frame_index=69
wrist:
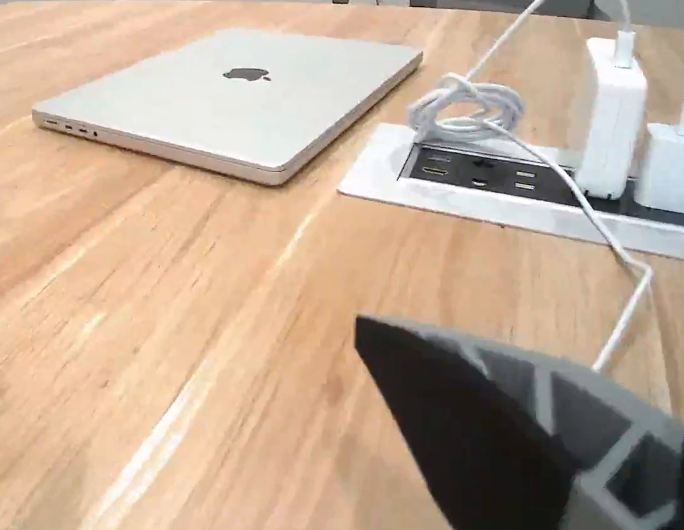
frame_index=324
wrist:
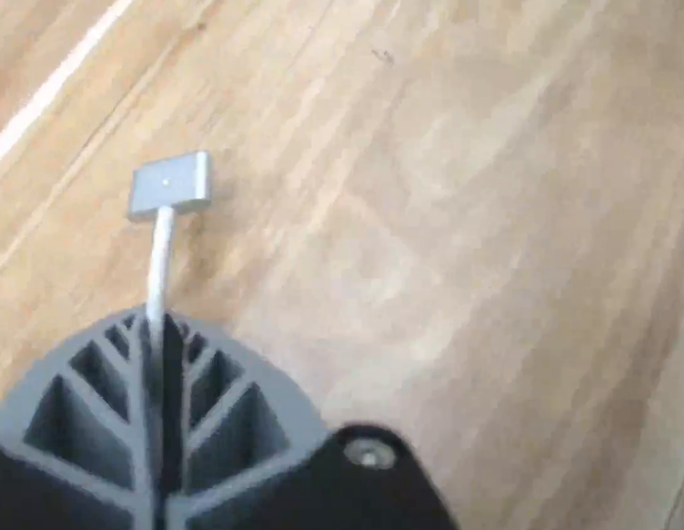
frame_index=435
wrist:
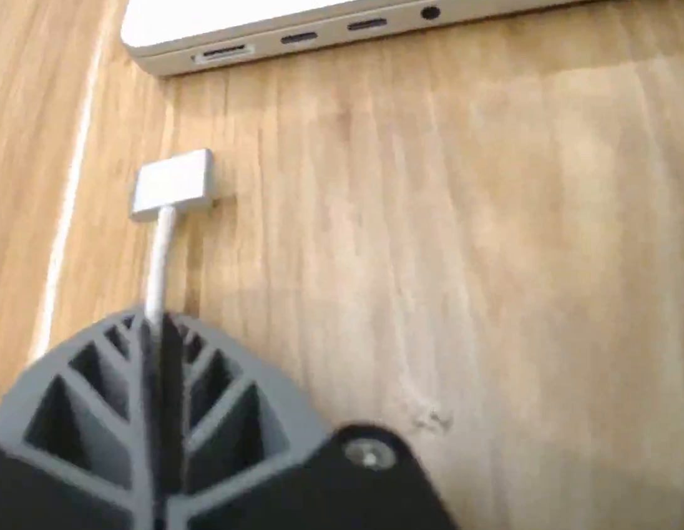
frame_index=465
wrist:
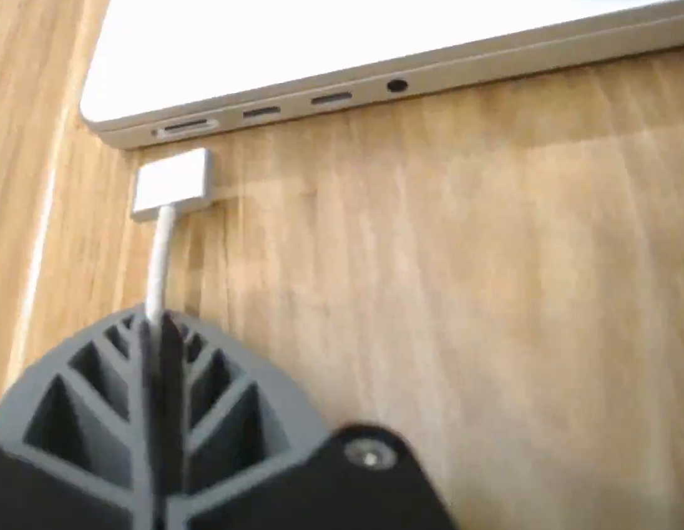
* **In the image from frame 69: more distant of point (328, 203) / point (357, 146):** point (357, 146)
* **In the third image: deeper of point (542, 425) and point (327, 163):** point (327, 163)
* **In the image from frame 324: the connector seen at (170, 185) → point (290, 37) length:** 6.2 cm
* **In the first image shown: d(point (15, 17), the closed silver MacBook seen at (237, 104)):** 60.2 cm
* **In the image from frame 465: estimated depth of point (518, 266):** 10.8 cm
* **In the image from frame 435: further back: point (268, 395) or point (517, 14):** point (517, 14)
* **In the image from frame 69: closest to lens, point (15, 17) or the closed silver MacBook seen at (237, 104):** the closed silver MacBook seen at (237, 104)
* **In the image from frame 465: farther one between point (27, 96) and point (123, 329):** point (27, 96)
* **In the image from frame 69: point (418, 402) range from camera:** 10.3 cm
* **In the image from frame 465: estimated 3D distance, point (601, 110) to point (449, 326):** 4.8 cm
